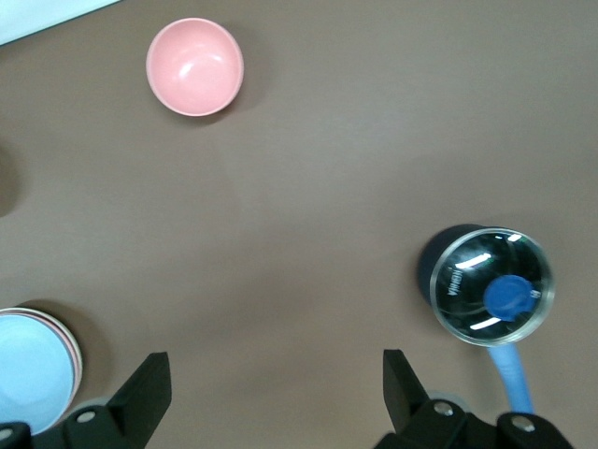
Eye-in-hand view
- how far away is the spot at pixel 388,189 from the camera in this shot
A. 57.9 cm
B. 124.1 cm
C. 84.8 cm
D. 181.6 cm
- A.
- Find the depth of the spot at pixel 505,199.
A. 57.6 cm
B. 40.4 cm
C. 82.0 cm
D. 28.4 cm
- A.
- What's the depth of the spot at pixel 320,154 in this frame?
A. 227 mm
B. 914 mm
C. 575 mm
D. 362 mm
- C.
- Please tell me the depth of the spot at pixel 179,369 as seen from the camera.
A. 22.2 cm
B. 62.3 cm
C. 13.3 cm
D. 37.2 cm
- B.
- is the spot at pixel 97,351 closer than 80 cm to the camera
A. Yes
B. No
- A.
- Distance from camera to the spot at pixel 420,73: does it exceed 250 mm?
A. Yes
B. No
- A.
